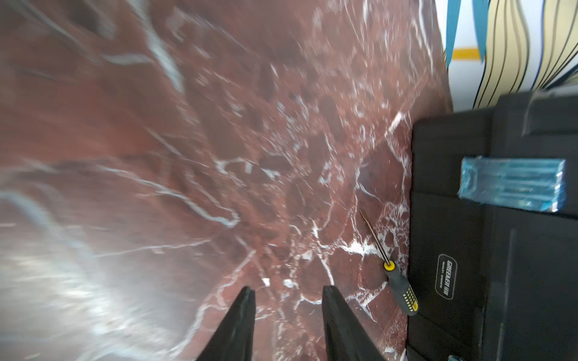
In the photo, does the black-yellow screwdriver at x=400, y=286 appear to the left of the hand? Write 1 for yes and 0 for no. -> 0
how far do I still have to push forward to be even with the black-yellow screwdriver
Reply in plain English. -> The fingertips would draw even with the black-yellow screwdriver after a forward move of 12.5 cm.
